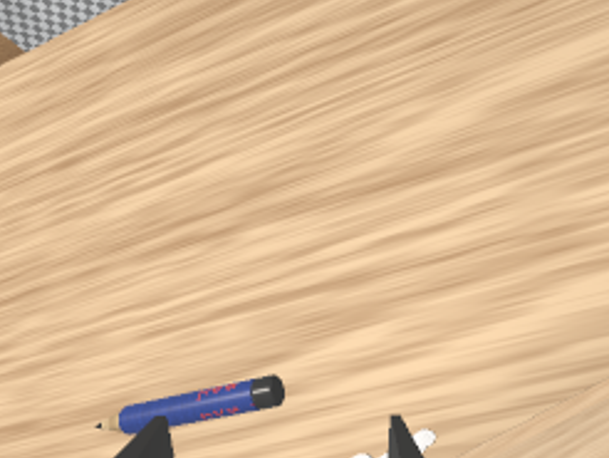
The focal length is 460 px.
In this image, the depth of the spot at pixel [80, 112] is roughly 383 mm.
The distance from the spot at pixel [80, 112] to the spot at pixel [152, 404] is 245 mm.
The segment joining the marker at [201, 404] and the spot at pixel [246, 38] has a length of 244 mm.
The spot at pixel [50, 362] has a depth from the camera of 297 mm.
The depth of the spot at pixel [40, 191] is 366 mm.
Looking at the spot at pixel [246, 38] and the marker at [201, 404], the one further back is the spot at pixel [246, 38].
